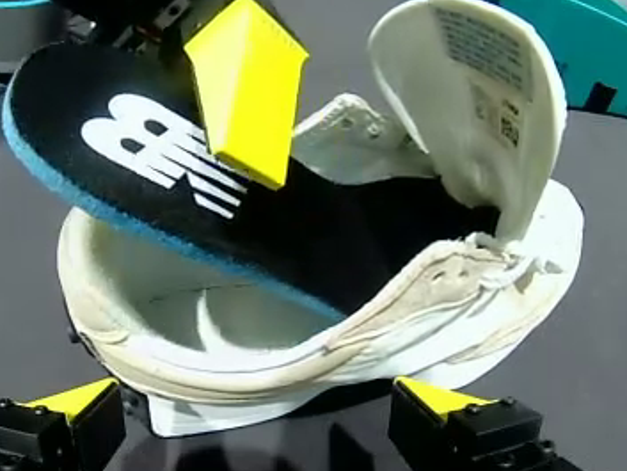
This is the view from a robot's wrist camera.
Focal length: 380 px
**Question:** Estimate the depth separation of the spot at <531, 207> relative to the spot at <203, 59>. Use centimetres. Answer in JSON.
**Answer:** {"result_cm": 3.1}

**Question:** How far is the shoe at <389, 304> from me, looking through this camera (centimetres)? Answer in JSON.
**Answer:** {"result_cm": 10.9}

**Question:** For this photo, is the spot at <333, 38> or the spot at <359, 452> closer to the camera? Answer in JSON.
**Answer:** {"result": "spot at <359, 452>"}

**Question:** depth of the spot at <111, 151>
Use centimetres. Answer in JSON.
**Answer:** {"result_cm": 6.2}

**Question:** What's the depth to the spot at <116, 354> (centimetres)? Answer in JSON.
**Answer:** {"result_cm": 10.2}

